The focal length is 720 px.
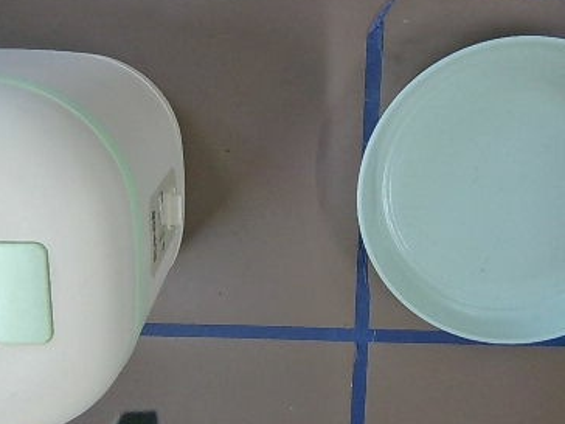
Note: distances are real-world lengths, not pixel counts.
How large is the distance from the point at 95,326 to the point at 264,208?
0.612ft

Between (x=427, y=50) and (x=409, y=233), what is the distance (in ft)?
0.388

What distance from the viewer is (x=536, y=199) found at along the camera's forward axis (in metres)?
0.456

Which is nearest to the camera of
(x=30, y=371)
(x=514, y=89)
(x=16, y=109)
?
(x=16, y=109)

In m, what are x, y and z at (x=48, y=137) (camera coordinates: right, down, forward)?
(-0.094, -0.030, 0.293)

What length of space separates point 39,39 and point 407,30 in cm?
23.1

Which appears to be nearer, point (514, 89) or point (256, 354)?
point (514, 89)

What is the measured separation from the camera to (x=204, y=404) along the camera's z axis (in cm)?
53.3

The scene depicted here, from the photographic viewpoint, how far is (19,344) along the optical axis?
312 millimetres

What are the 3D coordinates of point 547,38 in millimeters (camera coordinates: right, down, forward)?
(157, -103, 412)

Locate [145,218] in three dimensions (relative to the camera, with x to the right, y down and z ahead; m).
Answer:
(-0.063, 0.003, 0.339)

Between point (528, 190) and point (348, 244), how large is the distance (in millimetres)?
123

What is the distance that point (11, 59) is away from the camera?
0.386m

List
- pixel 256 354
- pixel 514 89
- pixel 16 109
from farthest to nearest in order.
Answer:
pixel 256 354, pixel 514 89, pixel 16 109

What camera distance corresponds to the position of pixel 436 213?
462mm

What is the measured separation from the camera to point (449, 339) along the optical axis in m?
0.501

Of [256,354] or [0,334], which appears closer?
[0,334]

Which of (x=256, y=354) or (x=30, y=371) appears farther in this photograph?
(x=256, y=354)

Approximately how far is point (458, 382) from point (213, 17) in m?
0.302

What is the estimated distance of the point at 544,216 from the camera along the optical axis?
0.459 metres

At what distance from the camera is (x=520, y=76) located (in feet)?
1.402

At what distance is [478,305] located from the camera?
18.82 inches

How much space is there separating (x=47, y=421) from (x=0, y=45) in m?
0.246
